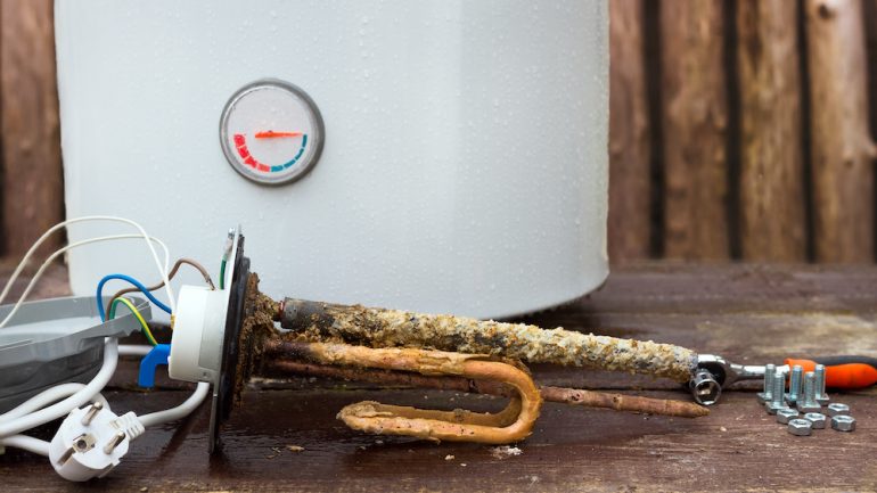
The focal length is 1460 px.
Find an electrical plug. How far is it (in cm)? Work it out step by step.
Position in the image: (92, 442)
Endpoints: (51, 465), (136, 416)
Size in pixels = √((136 − 51)² + (465 − 416)²) = 98 px
Real size ≈ 5.3 cm
Depth = focal length × real size ÷ size in pixels = 1460 × 5.3 ÷ 98 = 79.0 cm
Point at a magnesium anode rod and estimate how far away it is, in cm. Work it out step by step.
Position in the image: (482, 339)
Endpoints: (277, 315), (694, 363)
Size in pixels = √((694 − 277)² + (363 − 315)²) = 420 px
Real size ≈ 25.3 cm
Depth = focal length × real size ÷ size in pixels = 1460 × 25.3 ÷ 420 = 87.9 cm
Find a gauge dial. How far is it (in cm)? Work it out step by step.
Position in the image: (271, 132)
Endpoints: (240, 89), (303, 175)
Size in pixels = √((303 − 240)² + (175 − 89)²) = 107 px
Real size ≈ 7.1 cm
Depth = focal length × real size ÷ size in pixels = 1460 × 7.1 ÷ 107 = 96.9 cm
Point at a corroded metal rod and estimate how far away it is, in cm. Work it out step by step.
Position in the image: (483, 387)
Endpoints: (264, 363), (709, 411)
Size in pixels = √((709 − 264)² + (411 − 363)²) = 448 px
Real size ≈ 26.7 cm
Depth = focal length × real size ÷ size in pixels = 1460 × 26.7 ÷ 448 = 87.0 cm
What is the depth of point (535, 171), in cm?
103.6
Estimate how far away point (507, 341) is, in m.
0.871
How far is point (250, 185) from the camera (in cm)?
98.0
